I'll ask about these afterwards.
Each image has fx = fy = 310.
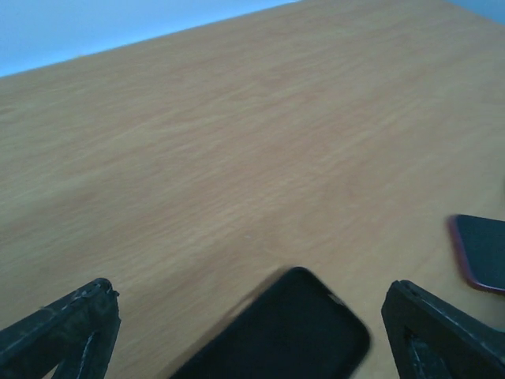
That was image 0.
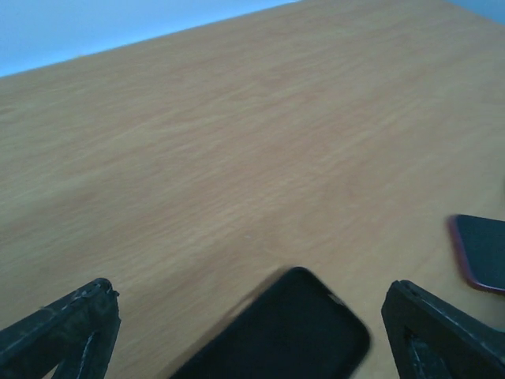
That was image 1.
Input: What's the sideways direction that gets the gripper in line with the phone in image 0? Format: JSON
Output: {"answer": "right"}
